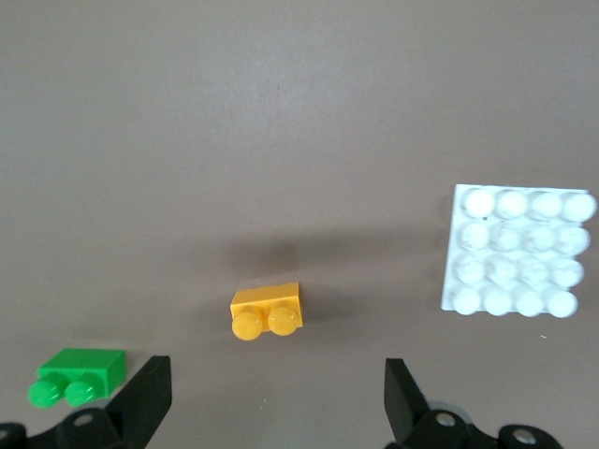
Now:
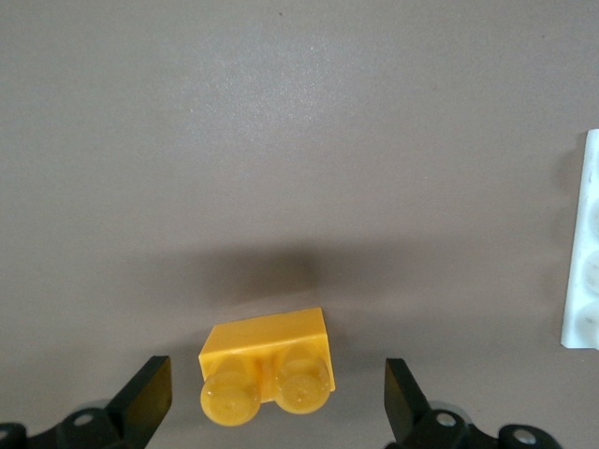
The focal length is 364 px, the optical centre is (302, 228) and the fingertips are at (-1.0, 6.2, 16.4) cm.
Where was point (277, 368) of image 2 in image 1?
[271, 313]
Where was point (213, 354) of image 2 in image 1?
[238, 304]
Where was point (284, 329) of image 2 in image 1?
[276, 293]
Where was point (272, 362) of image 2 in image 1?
[269, 310]
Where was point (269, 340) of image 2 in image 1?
[268, 298]
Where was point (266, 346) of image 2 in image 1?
[266, 301]
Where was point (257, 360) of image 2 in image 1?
[261, 309]
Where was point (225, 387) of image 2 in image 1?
[244, 320]
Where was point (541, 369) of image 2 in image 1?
[428, 322]
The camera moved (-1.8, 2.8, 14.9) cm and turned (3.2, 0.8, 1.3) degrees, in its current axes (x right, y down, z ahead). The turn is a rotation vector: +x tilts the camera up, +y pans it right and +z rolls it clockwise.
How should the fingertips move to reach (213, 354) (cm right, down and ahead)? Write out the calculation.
Same point in image 1: (238, 304)
Lens distortion: small
Without the rotation = (238, 304) rotated by (-3.2, -0.8, -1.3) degrees = (234, 327)
Parallax in y = 327 - 354 = -27 px
Pixels from centre = 327 - 228 = 99 px
Depth = (focal length · move down - pixels from centre · move ahead) / parallax = (364 · 2.8 - 99 · 14.9) / (-27) = (1019.2 - 1475.1) / (-27) = -455.9 / (-27) = 16.9 cm
Right of the camera = (x - centre x) · depth / focal length = (213 - 302) · 16.9 / 364 = -4.1 cm
Down from the camera = (y - centre y) · depth / focal length = (354 - 228) · 16.9 / 364 = 5.8 cm
Offset = (right, down, depth) - fingertips = (-4.1, 5.8, 16.9) - (-1.0, 6.2, 16.4) = (-3.1, -0.4, 0.5) cm
If I closed now, would that point be between the fingertips? maybe
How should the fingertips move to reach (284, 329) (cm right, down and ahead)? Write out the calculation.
Same point in image 1: (276, 293)
Lens distortion: small, but the point shifts too little to triangulate reliably
Depth ≈ 18.5 cm
Right of the camera = (x - centre x) · depth / focal length = (284 - 302) · 18.5 / 364 = -0.9 cm
Down from the camera = (y - centre y) · depth / focal length = (329 - 228) · 18.5 / 364 = 5.1 cm
Offset = (right, down, depth) - fingertips = (-0.9, 5.1, 18.5) - (-1.0, 6.2, 16.4) = (0.1, -1.1, 2.1) cm
If I closed now, would that point be between the fingertips? no
